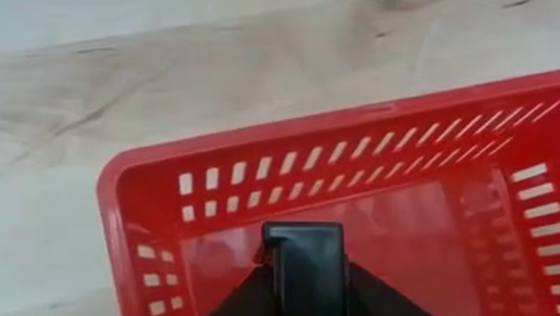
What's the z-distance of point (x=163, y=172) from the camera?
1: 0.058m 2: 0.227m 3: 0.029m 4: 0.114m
4: 0.114m
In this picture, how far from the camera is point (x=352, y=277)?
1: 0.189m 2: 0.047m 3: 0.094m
3: 0.094m
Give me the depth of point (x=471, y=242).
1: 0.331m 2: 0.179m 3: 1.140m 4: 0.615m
2: 0.179m
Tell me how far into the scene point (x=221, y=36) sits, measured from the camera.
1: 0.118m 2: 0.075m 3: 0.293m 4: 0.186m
4: 0.186m
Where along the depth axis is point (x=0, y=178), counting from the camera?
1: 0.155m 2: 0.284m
1: 0.155m
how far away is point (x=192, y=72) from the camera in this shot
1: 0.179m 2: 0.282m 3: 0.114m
1: 0.179m
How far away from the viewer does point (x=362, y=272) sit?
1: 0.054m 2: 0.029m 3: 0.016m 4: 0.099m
4: 0.099m
